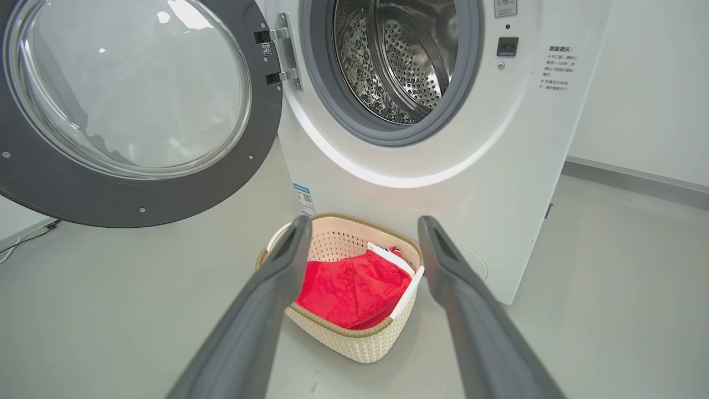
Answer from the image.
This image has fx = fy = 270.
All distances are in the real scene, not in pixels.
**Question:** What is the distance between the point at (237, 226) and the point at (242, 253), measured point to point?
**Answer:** Close to 14.3cm.

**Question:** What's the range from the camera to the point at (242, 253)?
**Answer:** Somewhere near 75.8cm.

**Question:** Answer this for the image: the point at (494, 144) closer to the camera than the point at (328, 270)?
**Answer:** Yes

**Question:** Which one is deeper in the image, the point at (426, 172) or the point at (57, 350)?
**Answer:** the point at (57, 350)

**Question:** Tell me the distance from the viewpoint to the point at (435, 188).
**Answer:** 46.7cm.

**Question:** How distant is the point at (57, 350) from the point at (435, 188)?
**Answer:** Best guess: 84.8cm.

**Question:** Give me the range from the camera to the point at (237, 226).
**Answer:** About 86.5cm.

